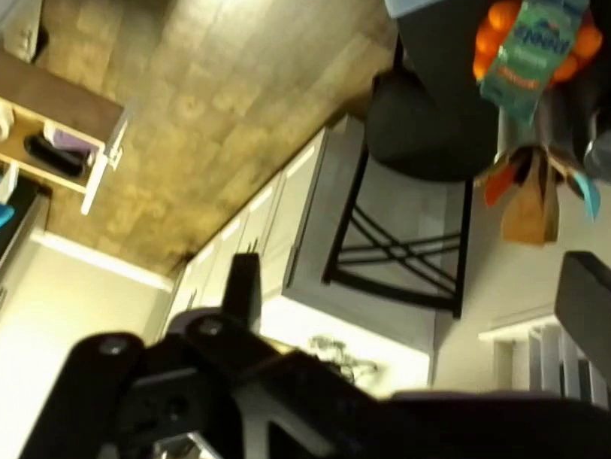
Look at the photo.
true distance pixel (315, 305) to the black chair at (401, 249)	0.41 m
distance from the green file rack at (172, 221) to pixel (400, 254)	not in frame
